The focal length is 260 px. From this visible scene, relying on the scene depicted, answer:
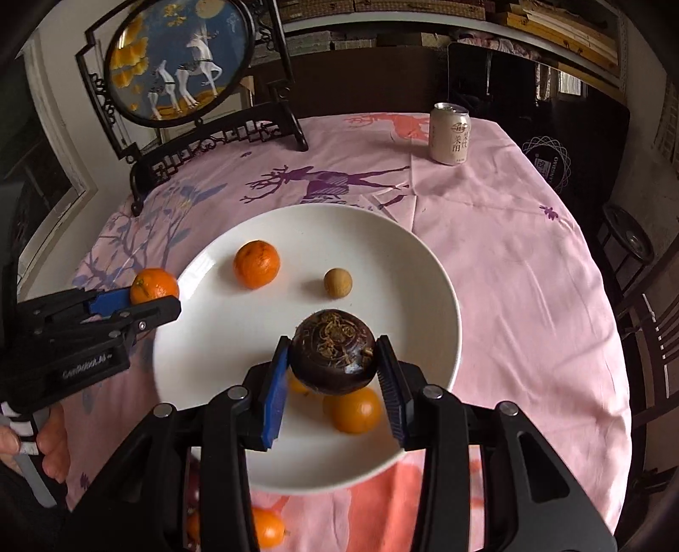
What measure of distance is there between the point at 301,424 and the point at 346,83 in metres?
1.132

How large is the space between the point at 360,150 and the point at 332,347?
381mm

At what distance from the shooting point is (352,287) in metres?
0.228

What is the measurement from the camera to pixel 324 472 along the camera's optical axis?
0.129 m

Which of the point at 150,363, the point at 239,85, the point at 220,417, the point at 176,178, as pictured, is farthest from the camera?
the point at 239,85

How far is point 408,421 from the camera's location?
68 mm

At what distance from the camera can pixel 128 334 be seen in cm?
10.6

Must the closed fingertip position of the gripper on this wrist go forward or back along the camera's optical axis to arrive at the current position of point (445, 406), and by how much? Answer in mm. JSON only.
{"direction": "back", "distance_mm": 62}

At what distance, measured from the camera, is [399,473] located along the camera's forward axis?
137 millimetres

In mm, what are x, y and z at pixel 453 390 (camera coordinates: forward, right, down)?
(166, 86, 83)

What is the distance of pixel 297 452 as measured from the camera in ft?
0.492

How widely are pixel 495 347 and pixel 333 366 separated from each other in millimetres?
150

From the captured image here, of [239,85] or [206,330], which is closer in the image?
[206,330]

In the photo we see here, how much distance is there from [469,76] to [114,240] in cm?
363.2

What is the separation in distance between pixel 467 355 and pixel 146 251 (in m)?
0.435

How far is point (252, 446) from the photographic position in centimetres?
6.4

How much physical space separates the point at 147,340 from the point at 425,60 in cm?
114.8

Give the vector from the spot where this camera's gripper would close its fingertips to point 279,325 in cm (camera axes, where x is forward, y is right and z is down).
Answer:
(8.7, -4.9, 0.4)

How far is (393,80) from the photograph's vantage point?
79.6 cm

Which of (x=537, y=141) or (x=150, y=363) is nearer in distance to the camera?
(x=150, y=363)

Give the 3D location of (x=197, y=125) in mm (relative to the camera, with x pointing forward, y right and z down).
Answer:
(393, -270, -295)

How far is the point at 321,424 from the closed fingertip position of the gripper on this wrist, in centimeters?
7.5

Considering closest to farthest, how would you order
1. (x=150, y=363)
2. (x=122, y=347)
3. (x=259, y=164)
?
(x=122, y=347)
(x=150, y=363)
(x=259, y=164)

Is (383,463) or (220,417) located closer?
(220,417)

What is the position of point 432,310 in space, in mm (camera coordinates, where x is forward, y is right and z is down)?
(188, 73, 25)

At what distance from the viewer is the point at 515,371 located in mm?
160

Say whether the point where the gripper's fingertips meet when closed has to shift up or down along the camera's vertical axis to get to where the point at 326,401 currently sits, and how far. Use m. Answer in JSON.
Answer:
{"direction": "down", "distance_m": 0.041}
